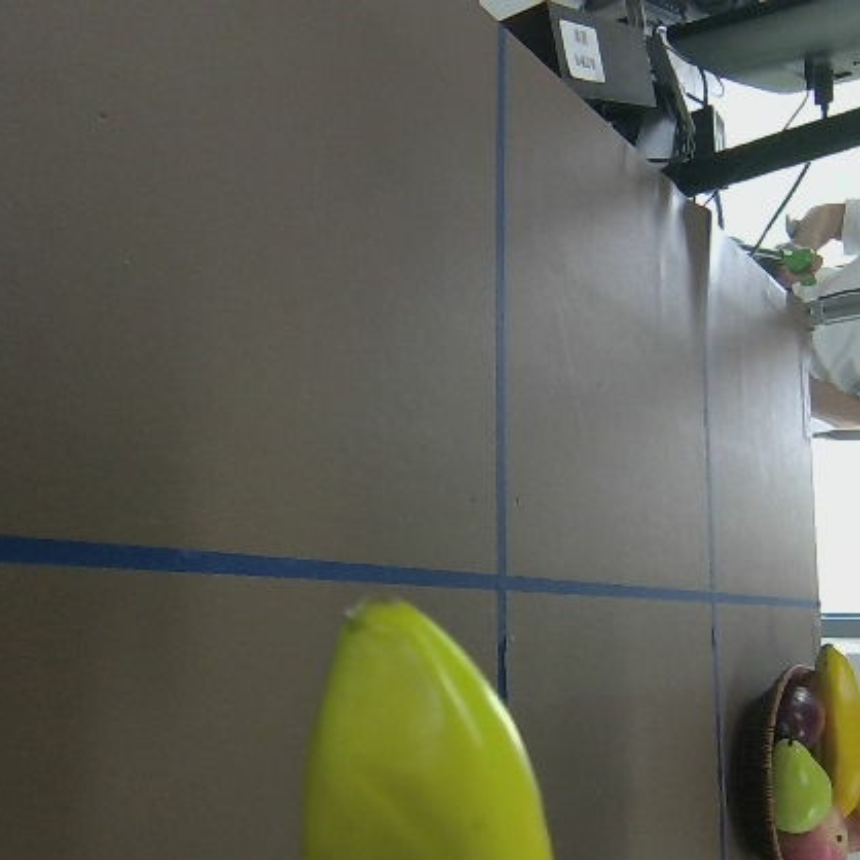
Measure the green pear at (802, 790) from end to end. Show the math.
Actual size ~ 7.9 cm
Edges: (802, 745), (802, 832)
Apparent size = 832 - 745 = 87 px
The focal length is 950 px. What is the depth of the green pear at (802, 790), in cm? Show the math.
Depth = focal length * actual size / apparent size = 950 * 7.9 / 87 = 86.3 cm
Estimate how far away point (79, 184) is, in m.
0.393
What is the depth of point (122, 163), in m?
0.411
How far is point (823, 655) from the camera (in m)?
1.029
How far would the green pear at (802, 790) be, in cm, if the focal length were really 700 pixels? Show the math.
Depth = focal length * actual size / apparent size = 700 * 7.9 / 87 = 63.6 cm
